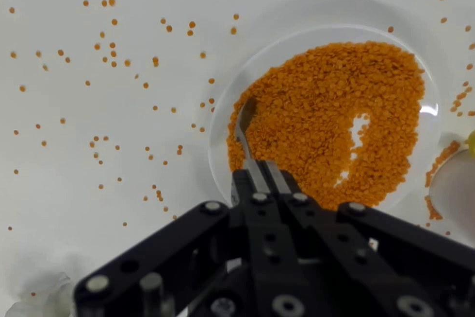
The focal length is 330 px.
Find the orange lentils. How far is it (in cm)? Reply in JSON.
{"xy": [316, 89], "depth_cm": 26.4}
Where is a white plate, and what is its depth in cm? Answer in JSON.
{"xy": [429, 130], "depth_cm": 27.0}
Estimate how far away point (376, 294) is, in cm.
7.2
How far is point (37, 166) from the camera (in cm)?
30.5
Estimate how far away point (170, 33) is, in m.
0.258
